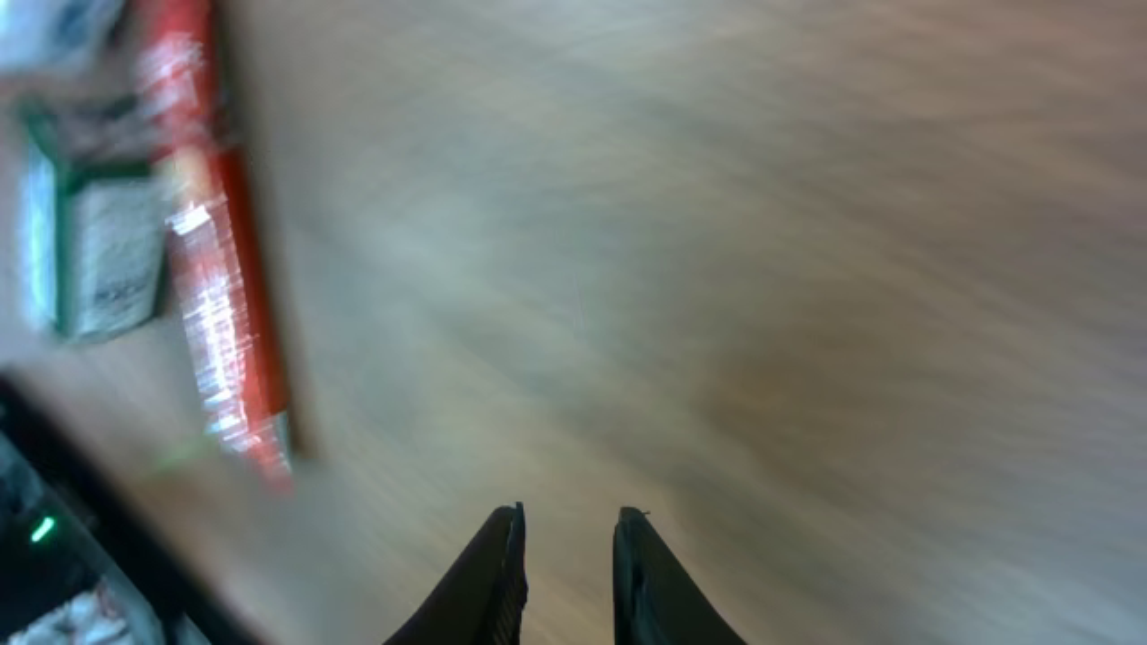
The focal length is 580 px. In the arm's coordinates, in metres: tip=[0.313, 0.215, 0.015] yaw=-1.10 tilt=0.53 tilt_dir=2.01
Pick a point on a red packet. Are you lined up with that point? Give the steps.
Red packet: at (217, 262)
Where the gripper would land: (640, 444)
Gap right in the image: about -0.130 m
Gap up in the image: about 0.019 m
Image right, in the arm's axes = (cos(yaw), sin(yaw)) = (cos(-1.10), sin(-1.10)) = (0.454, -0.891)
Image up, in the arm's axes = (-sin(yaw), cos(yaw)) = (0.891, 0.454)
Move = gap right * image right + gap up * image up = -0.130 * (0.454, -0.891) + 0.019 * (0.891, 0.454) = (-0.042, 0.124) m
Target = tip + move = (0.313, 0.215) + (-0.042, 0.124) = (0.271, 0.339) m
Distance to move = sqrt((-0.042)^2 + 0.124^2) = 0.131 m
Lined up (within 0.02 m)? 0.131 >= 0.02, so no
